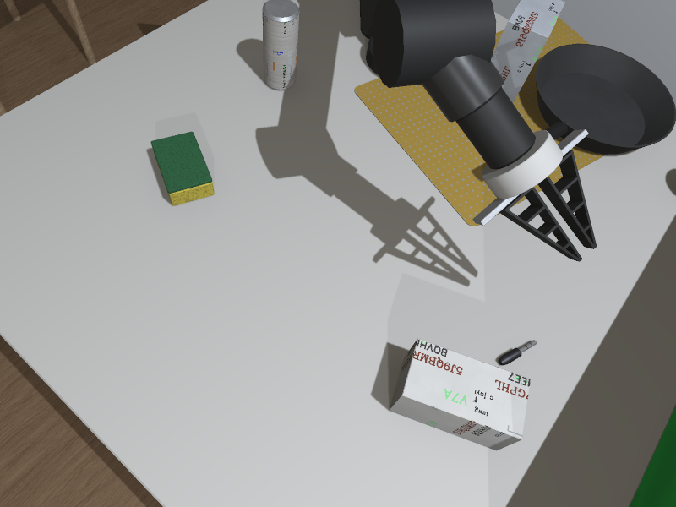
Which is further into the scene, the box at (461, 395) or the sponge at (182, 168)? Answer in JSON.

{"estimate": "sponge"}

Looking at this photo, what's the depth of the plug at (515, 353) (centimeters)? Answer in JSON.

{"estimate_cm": 64.8}

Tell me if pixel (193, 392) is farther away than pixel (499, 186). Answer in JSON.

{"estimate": true}

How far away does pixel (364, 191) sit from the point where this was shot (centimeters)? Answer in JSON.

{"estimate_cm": 76.3}

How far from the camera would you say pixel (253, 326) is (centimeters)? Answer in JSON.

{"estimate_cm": 64.1}

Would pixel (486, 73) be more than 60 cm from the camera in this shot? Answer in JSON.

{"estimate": false}

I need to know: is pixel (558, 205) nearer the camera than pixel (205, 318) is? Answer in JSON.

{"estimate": true}

